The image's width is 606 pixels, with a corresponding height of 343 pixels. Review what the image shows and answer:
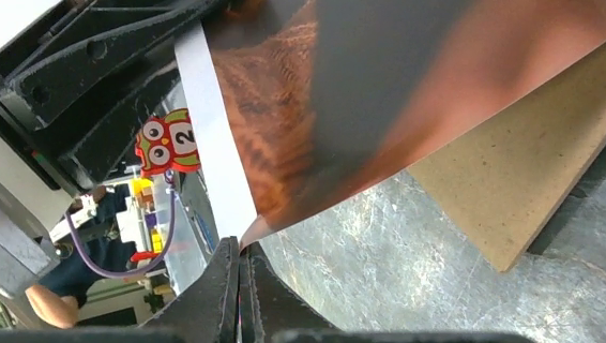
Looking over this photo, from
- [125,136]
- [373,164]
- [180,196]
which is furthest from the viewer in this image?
[180,196]

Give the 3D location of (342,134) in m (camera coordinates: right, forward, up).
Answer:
(0.012, 0.148, 0.011)

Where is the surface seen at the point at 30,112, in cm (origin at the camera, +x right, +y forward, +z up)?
(-11.2, 17.9, 2.5)

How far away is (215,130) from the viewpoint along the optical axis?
180 mm

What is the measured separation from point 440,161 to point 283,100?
0.190ft

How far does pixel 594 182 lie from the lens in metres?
0.108

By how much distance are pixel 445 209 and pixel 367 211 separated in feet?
0.176

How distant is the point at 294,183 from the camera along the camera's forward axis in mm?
149

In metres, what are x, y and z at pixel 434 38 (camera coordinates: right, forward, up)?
(0.033, 0.126, 0.034)

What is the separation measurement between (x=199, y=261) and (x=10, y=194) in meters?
0.448

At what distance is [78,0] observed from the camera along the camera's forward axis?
0.757ft

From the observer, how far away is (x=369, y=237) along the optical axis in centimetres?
19.9

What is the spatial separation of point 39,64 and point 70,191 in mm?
60

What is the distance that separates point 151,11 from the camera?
0.721 ft

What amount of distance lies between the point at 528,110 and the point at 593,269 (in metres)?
0.039

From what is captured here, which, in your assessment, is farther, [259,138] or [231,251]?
[259,138]

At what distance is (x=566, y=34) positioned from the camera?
0.101 metres

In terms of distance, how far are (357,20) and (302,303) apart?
0.096 m

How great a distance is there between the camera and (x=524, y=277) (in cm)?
13.0

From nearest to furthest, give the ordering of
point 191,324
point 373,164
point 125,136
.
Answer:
1. point 191,324
2. point 373,164
3. point 125,136

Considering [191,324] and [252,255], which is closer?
[191,324]

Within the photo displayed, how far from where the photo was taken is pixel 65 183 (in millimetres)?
203
